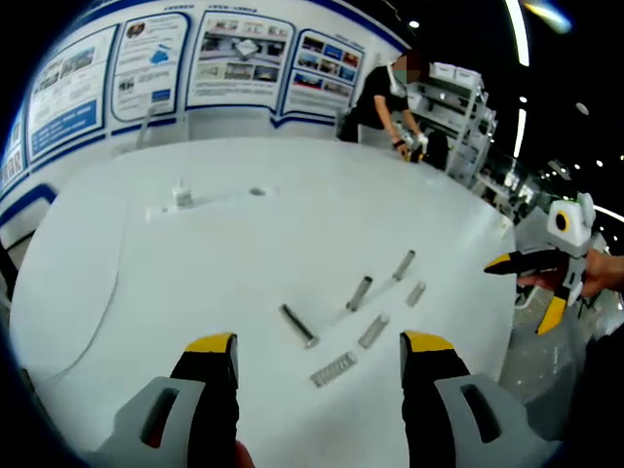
The spot at (x=233, y=245) closer than the person located at (x=385, y=87)? Reply YES or NO. Answer: YES
Report the depth value at the spot at (x=359, y=87). Answer in centimeters. Answer: 217
Given the spot at (x=320, y=101) and the spot at (x=354, y=176), return the one closer to the camera. Answer: spot at (x=354, y=176)
please estimate depth for the spot at (x=238, y=400)
Answer in centimeters. Answer: 14
In this photo, does the spot at (x=178, y=318) lie less than 30 centimetres from the point the shot was taken from? Reply YES or NO. Answer: YES
How much distance lies between the person located at (x=385, y=87) and the spot at (x=320, y=101), point to point in centimeters? Answer: 122
What's the spatial distance between the spot at (x=178, y=318) and the spot at (x=238, y=400) in centimeters? Answer: 11
